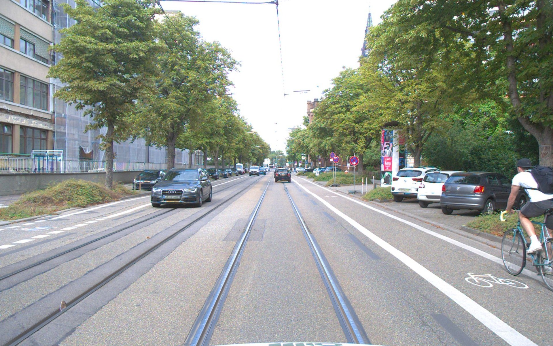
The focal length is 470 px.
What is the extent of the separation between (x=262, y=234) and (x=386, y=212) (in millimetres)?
7966

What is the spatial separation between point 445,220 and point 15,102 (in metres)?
37.2

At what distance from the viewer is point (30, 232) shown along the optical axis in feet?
36.8

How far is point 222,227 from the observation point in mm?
11836

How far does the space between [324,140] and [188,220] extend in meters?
57.2

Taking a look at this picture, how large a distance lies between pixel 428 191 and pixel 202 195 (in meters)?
9.06

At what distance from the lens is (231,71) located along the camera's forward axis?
121 ft

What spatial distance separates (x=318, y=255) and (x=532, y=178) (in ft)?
12.0

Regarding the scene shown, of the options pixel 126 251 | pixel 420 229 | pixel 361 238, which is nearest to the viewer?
pixel 126 251

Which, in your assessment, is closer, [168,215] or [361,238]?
[361,238]

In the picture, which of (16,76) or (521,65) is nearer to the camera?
(521,65)

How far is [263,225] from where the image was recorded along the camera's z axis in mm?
12326

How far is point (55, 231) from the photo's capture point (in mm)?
11228

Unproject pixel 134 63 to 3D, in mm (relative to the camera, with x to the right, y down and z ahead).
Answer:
(-8297, -5724, 26254)

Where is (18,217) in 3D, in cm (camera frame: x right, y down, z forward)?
(-831, 144, 1469)

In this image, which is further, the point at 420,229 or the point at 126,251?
the point at 420,229

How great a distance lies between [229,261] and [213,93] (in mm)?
29230

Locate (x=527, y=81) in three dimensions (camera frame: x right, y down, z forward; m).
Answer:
(9.13, -3.13, 17.24)

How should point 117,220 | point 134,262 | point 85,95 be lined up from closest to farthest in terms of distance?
point 134,262
point 117,220
point 85,95

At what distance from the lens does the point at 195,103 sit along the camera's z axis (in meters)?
35.4

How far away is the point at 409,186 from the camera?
2149 centimetres

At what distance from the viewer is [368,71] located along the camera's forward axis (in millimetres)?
27417

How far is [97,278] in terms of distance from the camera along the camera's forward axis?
641 centimetres
